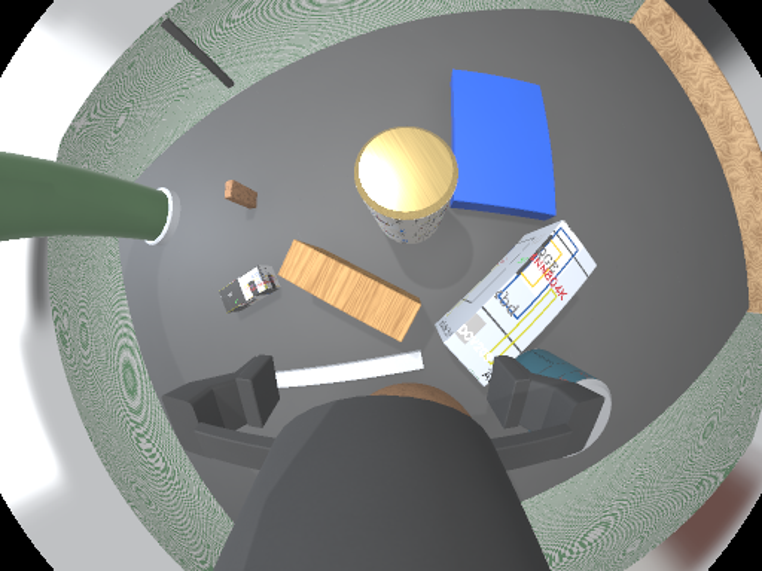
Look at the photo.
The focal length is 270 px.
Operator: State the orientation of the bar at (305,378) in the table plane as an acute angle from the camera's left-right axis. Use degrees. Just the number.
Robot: 12
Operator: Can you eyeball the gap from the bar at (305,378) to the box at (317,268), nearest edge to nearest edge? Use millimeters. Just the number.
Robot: 28
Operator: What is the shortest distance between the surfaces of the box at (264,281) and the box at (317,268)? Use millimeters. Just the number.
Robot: 38
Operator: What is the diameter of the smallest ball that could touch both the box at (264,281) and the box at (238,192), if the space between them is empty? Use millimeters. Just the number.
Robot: 76
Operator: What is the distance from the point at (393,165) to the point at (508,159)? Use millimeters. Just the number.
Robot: 155
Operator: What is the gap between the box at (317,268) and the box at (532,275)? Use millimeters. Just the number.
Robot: 27
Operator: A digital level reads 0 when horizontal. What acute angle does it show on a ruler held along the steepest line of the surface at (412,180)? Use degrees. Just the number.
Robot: 0
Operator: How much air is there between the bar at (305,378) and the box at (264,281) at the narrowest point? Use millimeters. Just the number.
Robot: 80
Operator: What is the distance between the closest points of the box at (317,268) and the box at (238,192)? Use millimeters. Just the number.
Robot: 104
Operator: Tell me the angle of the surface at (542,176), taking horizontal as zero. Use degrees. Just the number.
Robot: 0
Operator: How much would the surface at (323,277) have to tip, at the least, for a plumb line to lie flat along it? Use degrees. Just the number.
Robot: 90
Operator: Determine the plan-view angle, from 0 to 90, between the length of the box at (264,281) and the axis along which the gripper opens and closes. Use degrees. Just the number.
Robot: 26
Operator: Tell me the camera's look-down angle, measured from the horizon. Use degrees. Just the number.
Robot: 83
